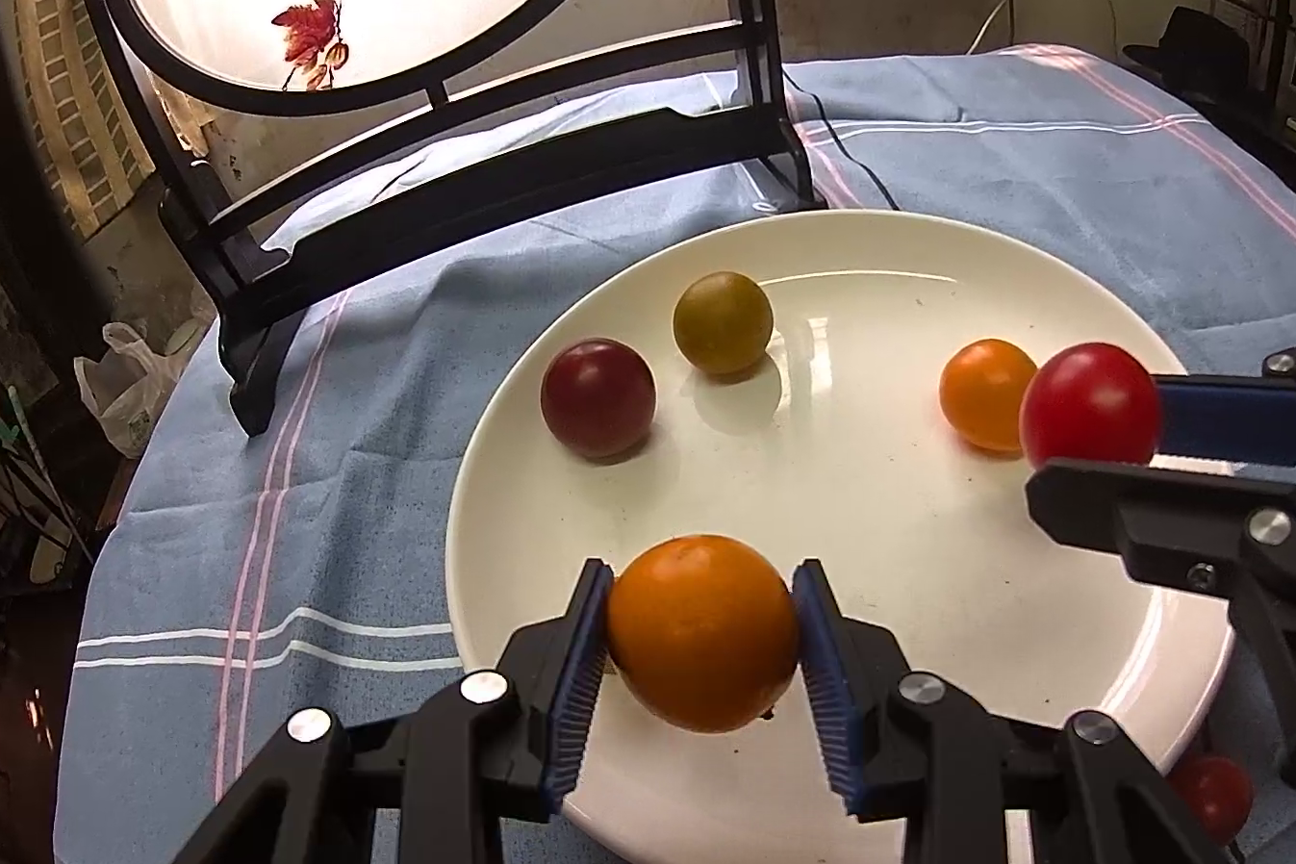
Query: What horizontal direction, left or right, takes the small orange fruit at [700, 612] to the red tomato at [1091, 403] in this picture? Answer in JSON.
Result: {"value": "right"}
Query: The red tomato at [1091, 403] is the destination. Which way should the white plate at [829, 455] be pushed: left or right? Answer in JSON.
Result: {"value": "right"}
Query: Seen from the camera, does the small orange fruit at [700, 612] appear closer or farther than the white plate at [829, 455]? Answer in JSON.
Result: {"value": "closer"}
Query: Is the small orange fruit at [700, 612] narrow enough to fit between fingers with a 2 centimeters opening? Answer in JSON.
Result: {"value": false}
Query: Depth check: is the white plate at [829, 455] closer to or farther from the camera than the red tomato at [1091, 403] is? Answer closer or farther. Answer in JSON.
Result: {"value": "farther"}
